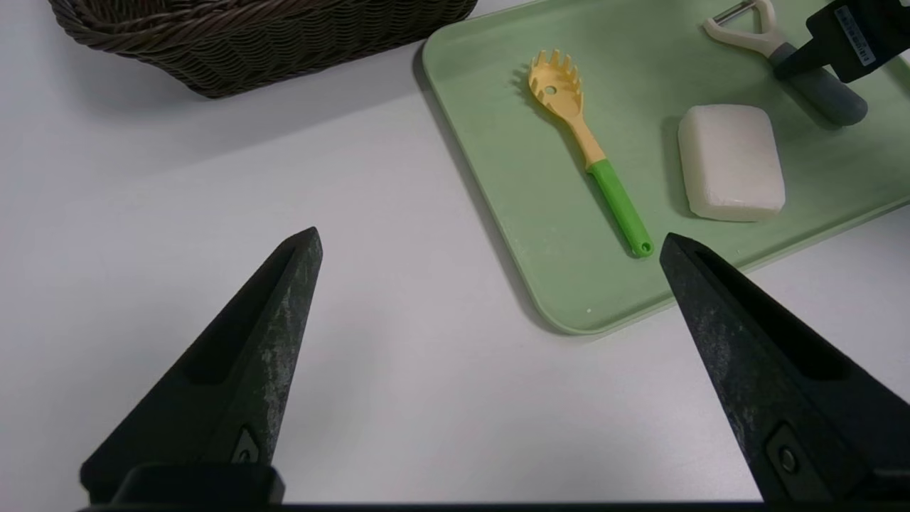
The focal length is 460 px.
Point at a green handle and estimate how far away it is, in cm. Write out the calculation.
Location: (630, 222)
Edges: (596, 162), (648, 255)
Size in the image = √((648 − 596)² + (255 − 162)²) = 107 px
True size ≈ 7.5 cm
Depth = focal length × true size / size in the image = 460 × 7.5 / 107 = 32.2 cm
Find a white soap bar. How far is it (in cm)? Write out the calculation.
Location: (728, 148)
Edges: (723, 104), (739, 220)
Size in the image = √((739 − 723)² + (220 − 104)²) = 117 px
True size ≈ 8.7 cm
Depth = focal length × true size / size in the image = 460 × 8.7 / 117 = 34.2 cm
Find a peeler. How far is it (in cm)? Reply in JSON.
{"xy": [842, 105], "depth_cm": 35.0}
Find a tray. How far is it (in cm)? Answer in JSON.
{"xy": [655, 68], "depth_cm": 37.5}
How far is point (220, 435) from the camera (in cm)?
6.7
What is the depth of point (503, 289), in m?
0.311
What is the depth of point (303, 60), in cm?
34.1
